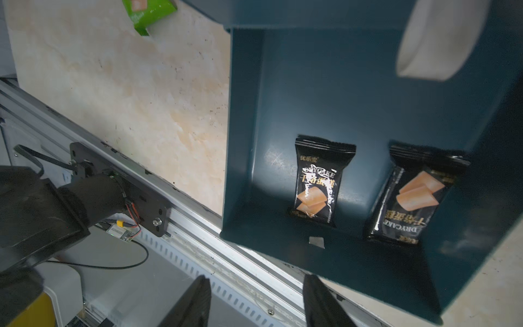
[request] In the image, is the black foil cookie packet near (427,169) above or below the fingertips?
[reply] Above.
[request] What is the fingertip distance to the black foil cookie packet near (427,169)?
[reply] Approx. 14.9 cm.
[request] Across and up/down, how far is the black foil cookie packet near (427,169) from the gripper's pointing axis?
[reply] Right: 13.0 cm / up: 2.3 cm.
